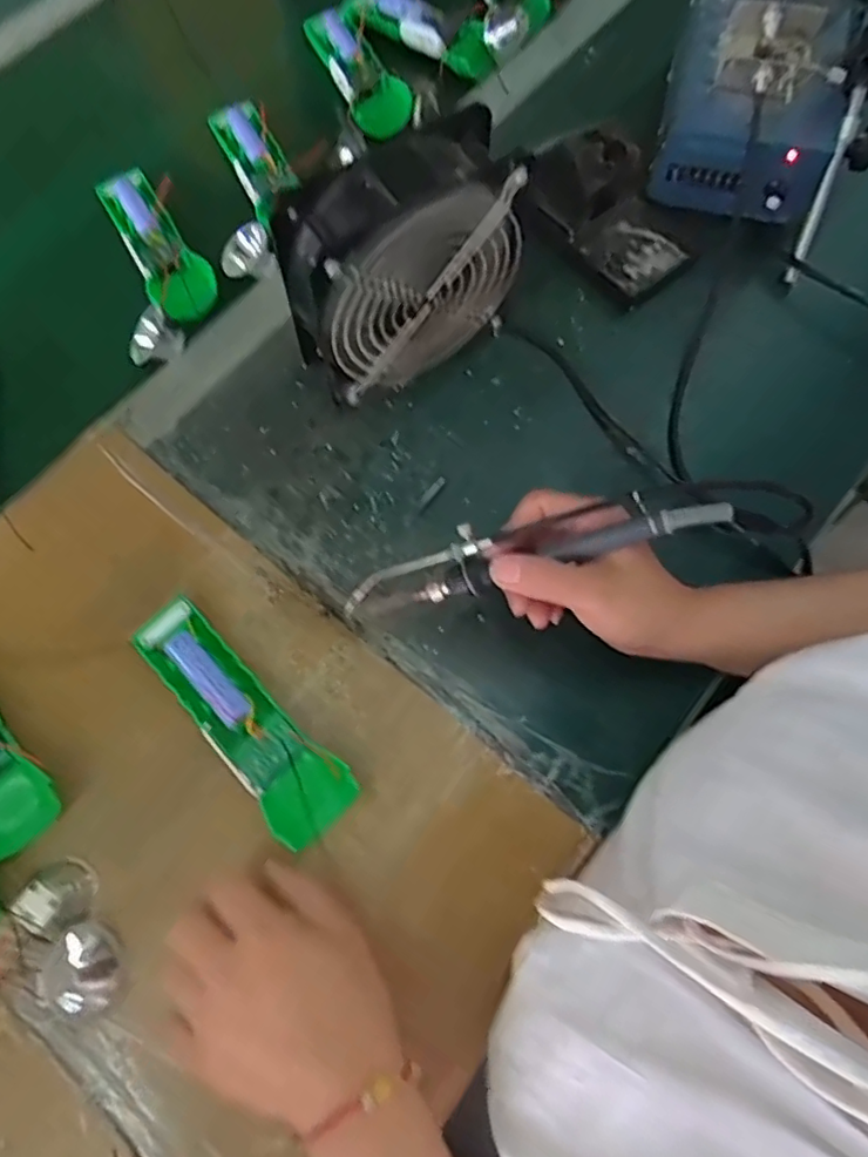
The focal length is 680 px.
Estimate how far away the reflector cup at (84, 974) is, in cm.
35.9
